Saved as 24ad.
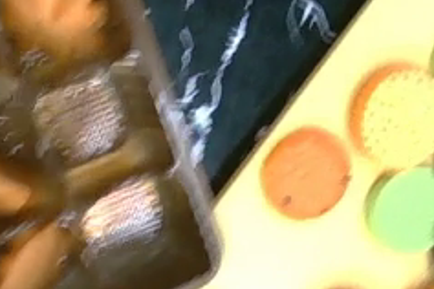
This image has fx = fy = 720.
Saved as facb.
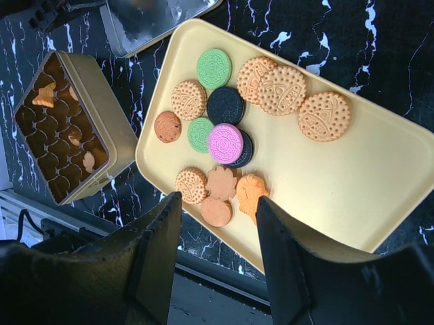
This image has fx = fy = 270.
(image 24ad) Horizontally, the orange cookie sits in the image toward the right.
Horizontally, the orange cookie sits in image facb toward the right.
